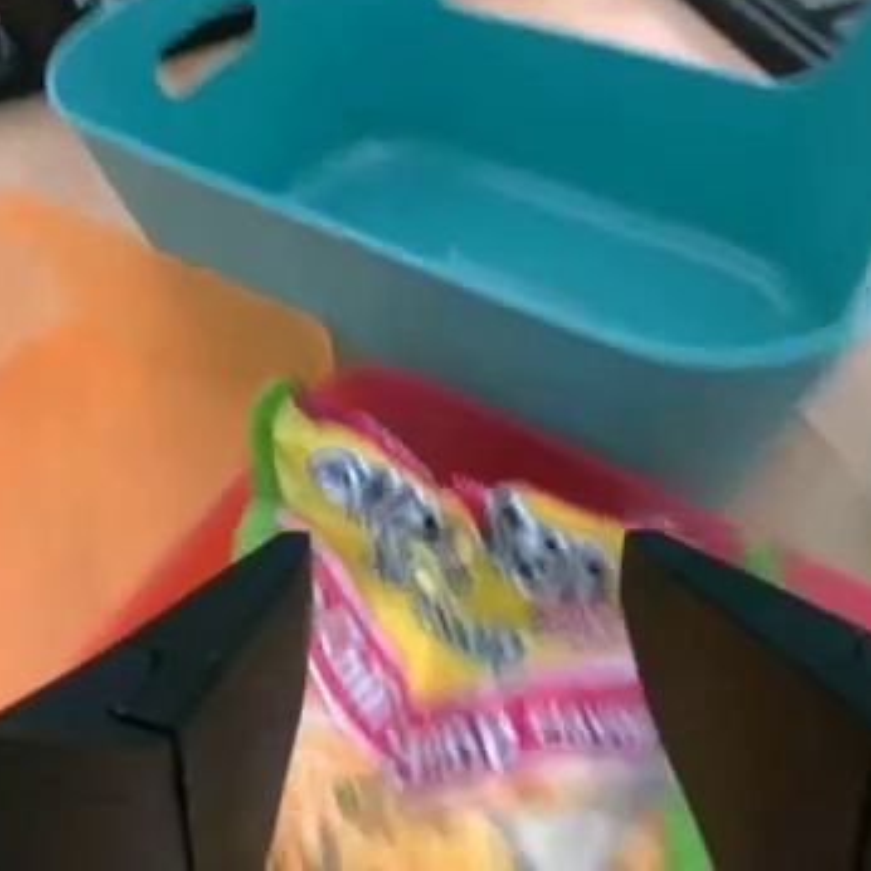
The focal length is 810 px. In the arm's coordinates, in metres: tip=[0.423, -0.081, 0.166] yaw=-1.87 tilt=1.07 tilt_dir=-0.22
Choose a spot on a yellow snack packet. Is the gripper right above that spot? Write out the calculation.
Yellow snack packet: pixel (446, 607)
Going straight down, the gripper lands at: (483, 730)
Error right in the picture: about -0.006 m
Error up in the picture: about 0.025 m
Picture right, in the arm's axes = (cos(yaw), sin(yaw)) = (cos(-1.87), sin(-1.87)) = (-0.295, -0.956)
Picture up, in the arm's axes = (-sin(yaw), cos(yaw)) = (0.956, -0.295)
Move = error right * picture right + error up * picture up = -0.006 * (-0.295, -0.956) + 0.025 * (0.956, -0.295) = (0.026, -0.002) m
Target = tip + move = (0.423, -0.081) + (0.026, -0.002) = (0.449, -0.083) m
Length of the move = sqrt(0.026^2 + (-0.002)^2) = 0.026 m
Lined up (within 0.02 m)? 0.026 >= 0.02, so no
